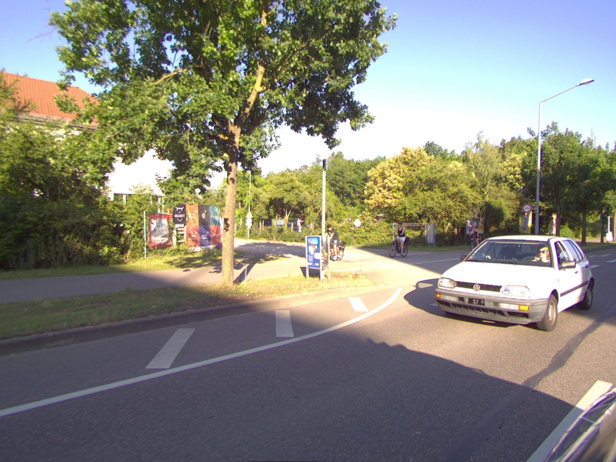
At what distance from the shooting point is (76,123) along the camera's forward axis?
6374 mm

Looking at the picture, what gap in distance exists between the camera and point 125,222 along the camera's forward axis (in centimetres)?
1520

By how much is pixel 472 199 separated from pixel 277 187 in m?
17.2

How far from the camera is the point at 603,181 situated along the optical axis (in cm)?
3410

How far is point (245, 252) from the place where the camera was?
20.7m

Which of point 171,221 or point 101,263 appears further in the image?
point 171,221

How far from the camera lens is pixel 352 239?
31.0 metres

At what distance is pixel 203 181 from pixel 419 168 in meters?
29.6

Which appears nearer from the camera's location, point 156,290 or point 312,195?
point 156,290

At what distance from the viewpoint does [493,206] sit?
39579 mm

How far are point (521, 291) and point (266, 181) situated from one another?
4137cm

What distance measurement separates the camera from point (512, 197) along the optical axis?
4178 cm

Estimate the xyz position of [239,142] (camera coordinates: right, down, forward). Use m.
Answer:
(-1.53, -1.91, 8.46)

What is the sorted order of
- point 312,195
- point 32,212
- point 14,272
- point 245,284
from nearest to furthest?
1. point 245,284
2. point 14,272
3. point 32,212
4. point 312,195

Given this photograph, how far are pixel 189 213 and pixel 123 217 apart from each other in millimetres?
4781

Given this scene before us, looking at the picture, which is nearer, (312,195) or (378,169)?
(312,195)

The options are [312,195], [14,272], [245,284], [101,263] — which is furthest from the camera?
[312,195]

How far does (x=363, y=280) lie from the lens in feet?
34.2

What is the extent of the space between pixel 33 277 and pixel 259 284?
5793 millimetres

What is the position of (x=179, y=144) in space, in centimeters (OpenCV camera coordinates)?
(-270, -174, 784)

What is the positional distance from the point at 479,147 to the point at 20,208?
210ft

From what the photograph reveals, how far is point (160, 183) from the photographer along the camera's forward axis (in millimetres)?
6936

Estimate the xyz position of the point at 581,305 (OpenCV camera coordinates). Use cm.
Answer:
(534, 141, 788)
